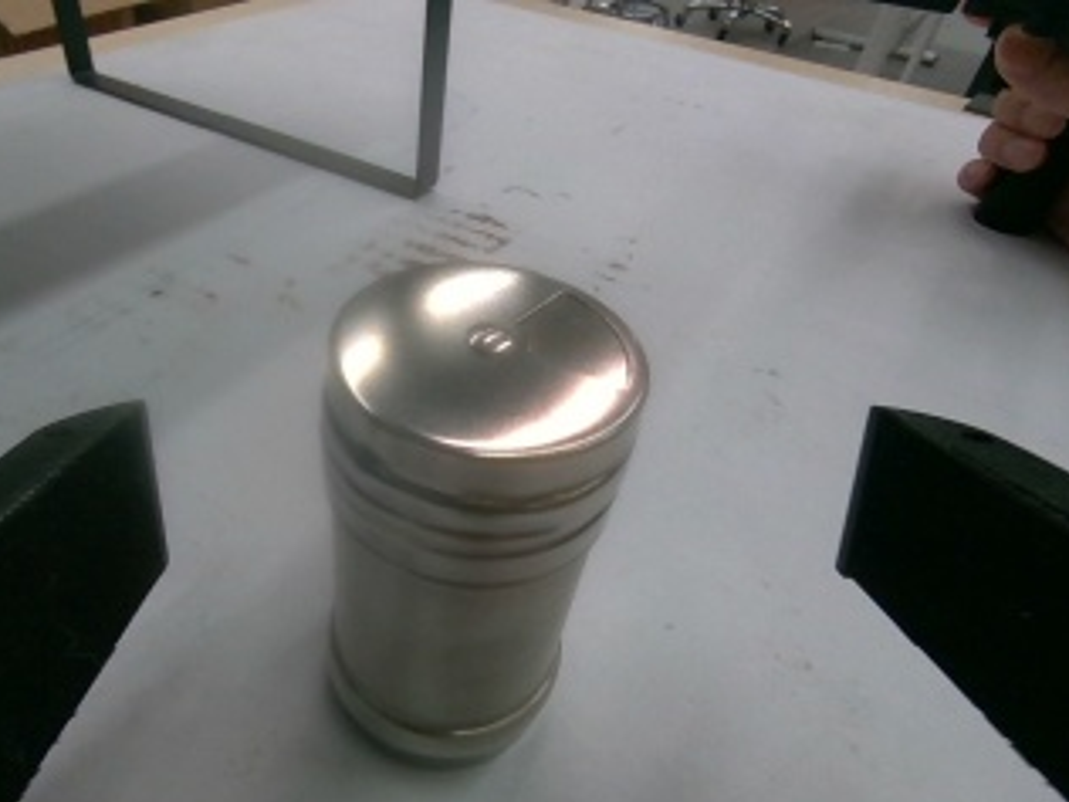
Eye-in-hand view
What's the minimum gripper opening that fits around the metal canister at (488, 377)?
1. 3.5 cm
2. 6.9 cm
1.
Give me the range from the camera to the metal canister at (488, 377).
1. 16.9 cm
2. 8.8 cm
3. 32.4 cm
2.
